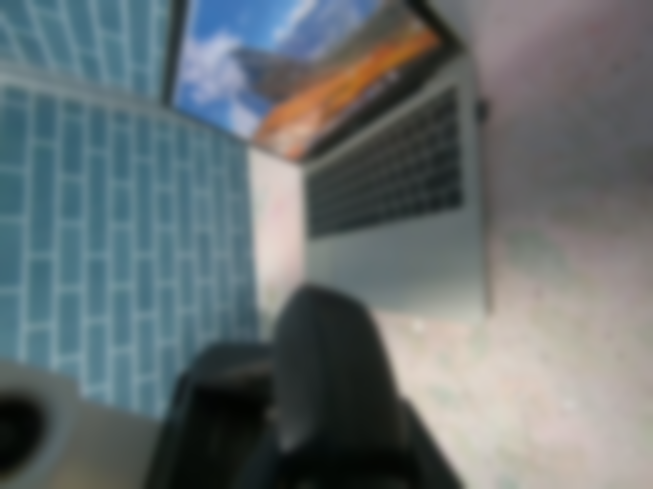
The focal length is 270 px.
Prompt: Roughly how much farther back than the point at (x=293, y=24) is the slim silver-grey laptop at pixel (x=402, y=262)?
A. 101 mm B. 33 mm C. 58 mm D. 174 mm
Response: C

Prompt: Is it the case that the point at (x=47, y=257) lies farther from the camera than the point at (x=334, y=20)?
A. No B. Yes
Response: B

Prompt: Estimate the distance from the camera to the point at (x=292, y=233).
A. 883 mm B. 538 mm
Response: B

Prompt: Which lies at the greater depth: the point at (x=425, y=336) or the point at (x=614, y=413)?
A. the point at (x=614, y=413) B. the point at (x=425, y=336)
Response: B

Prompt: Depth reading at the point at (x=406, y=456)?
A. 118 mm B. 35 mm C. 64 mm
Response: C

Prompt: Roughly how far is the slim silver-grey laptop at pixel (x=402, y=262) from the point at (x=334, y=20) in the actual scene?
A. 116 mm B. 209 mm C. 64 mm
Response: B

